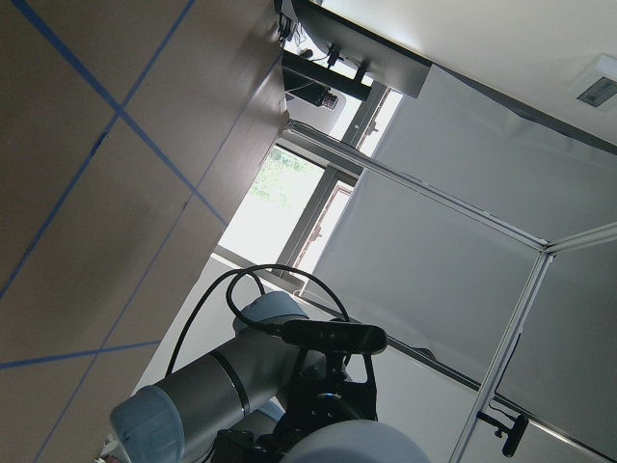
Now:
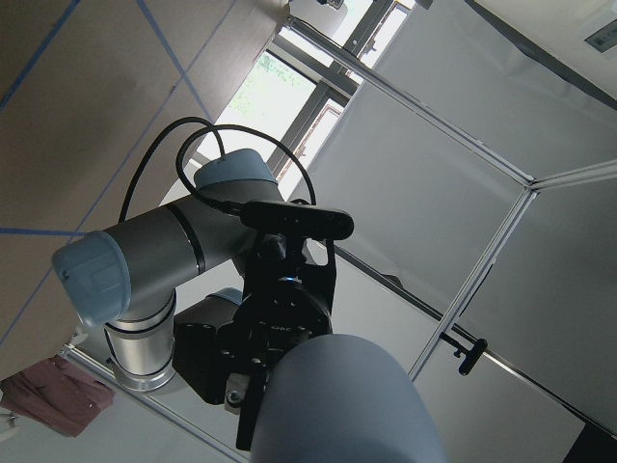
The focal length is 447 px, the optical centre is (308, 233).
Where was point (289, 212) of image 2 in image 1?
moved
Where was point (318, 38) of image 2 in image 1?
[318, 136]
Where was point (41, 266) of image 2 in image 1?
[70, 387]
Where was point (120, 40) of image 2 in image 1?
[134, 176]
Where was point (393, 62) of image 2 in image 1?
[396, 140]
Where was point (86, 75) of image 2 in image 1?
[104, 211]
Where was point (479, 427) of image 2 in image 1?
out of view
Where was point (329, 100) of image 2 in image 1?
[338, 182]
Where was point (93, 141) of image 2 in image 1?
[114, 264]
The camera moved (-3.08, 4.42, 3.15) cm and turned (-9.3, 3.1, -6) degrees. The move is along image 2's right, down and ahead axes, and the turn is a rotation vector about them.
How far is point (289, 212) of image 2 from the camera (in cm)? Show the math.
Same point in image 1: it moved, so can't triangulate
Estimated depth ≈ 33.6 cm
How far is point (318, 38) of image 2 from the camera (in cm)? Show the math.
Same point in image 1: (318, 136)
Lens distortion: small
Corrected for the turn = (318, 136) rotated by (9.3, -3.1, 6) degrees = (308, 57)
Disparity in y = 57 - 38 = 19 px
Pixels from centre = 57 - 233 = -176 px
Depth = (focal length · move down - pixels from centre · move ahead) / disparity = (447 · 4.42 - (-176) · 3.15) / 19 = (1975.74 - (-554.4)) / 19 = 2530.14 / 19 = 133.2 cm
